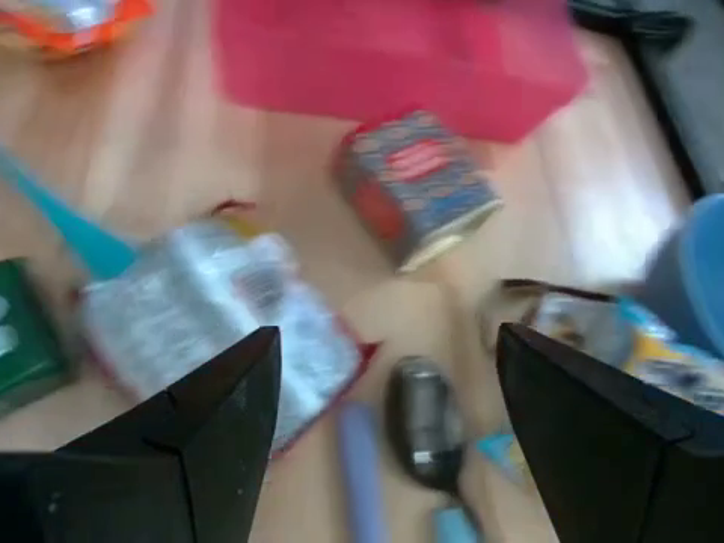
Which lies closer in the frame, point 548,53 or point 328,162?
point 328,162

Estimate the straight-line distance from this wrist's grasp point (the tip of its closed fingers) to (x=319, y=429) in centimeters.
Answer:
15.1

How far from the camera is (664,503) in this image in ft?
0.21

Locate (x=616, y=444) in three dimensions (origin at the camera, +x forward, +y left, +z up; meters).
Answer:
(0.073, -0.037, -0.025)

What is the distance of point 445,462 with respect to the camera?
24.5cm

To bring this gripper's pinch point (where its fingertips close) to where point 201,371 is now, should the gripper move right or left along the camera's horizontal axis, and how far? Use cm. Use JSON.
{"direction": "left", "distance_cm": 3.6}

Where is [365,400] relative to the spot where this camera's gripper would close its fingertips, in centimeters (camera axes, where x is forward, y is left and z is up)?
(14.9, 0.7, -5.0)

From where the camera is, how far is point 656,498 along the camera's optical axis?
0.07 m

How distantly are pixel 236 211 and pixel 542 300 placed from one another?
0.17 meters

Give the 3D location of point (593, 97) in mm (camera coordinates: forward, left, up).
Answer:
(443, -208, 157)

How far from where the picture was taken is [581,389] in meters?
0.08

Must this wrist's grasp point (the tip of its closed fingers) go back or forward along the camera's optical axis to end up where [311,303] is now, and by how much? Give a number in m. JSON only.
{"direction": "forward", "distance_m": 0.124}

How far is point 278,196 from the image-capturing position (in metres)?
0.30

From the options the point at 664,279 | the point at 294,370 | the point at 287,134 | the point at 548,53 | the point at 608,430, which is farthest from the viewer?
the point at 548,53

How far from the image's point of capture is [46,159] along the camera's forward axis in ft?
0.88

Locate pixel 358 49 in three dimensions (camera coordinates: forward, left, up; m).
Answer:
(0.284, 0.002, 0.129)

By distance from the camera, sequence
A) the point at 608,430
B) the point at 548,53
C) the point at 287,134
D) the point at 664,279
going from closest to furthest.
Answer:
the point at 608,430 → the point at 664,279 → the point at 287,134 → the point at 548,53

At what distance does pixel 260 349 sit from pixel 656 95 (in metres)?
0.50

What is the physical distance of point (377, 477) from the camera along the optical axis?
242 millimetres

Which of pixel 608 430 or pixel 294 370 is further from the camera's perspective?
pixel 294 370

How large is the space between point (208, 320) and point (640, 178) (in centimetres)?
36.9

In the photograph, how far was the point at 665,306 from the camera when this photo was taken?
0.28 m

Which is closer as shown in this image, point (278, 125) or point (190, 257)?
point (190, 257)

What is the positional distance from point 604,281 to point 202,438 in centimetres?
33.9

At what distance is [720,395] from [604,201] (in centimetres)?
20.1

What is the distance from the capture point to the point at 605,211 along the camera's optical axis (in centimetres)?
37.8

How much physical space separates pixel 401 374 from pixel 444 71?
188 millimetres
